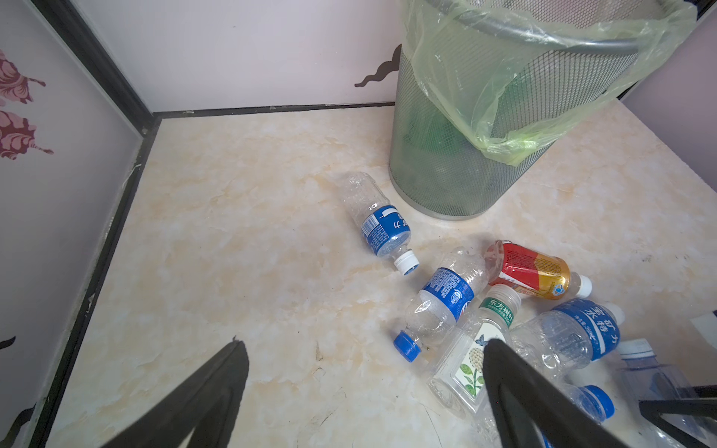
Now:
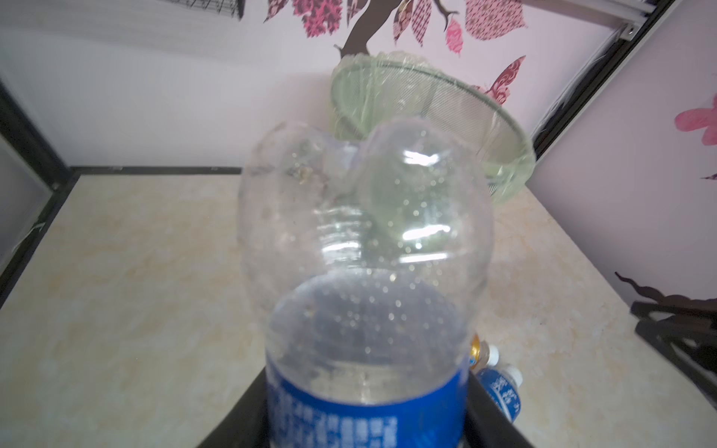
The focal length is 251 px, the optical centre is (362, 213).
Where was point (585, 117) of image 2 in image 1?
out of view
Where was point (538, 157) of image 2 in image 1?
hidden
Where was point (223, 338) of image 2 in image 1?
[298, 258]
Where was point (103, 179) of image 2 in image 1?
[180, 121]
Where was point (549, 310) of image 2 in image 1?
[655, 247]
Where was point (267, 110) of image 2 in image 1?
[321, 34]
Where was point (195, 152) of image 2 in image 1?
[255, 90]
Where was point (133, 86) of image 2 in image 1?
[195, 19]
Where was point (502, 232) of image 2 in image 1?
[593, 161]
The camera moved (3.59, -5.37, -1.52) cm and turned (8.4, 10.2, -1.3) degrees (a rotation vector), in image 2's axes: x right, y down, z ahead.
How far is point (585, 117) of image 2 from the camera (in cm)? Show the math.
Match in image 1: out of view, so can't triangulate
Estimated depth ≈ 69.7 cm
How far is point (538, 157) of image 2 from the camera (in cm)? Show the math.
Match in image 1: hidden, so can't triangulate
Estimated depth ≈ 81.4 cm
